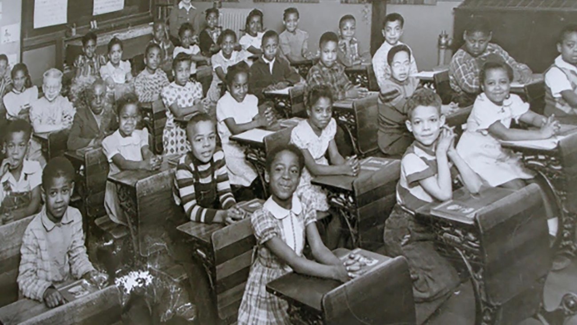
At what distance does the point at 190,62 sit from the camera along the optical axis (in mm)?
3328

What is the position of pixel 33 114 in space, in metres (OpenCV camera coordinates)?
(-1.03, -0.19, 2.43)

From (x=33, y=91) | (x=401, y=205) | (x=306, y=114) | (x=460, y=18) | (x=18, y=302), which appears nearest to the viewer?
(x=18, y=302)

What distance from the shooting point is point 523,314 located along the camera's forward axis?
5.49ft

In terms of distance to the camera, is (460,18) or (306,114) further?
(460,18)

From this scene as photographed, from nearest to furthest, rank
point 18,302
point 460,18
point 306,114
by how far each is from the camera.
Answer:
point 18,302
point 306,114
point 460,18

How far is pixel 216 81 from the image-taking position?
4172 mm

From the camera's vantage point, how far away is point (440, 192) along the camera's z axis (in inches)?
70.8

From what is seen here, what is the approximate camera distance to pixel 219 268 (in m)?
1.65

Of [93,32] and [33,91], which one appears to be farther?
[93,32]

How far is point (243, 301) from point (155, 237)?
0.64m

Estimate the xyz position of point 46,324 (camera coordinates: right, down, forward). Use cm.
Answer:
(-47, 32, 118)

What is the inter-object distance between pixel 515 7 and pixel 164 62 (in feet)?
7.79

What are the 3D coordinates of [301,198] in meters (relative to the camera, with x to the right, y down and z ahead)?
(0.04, 0.10, 1.69)

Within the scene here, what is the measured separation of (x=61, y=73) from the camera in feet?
8.72

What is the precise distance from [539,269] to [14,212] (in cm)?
156

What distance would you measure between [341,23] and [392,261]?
2.89m

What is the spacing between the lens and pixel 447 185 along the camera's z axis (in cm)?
180

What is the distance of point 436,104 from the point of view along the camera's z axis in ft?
6.22

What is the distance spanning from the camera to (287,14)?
13.4 feet

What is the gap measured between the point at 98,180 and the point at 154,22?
261cm

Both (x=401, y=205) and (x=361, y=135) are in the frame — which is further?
(x=361, y=135)

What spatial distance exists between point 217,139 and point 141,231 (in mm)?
1019
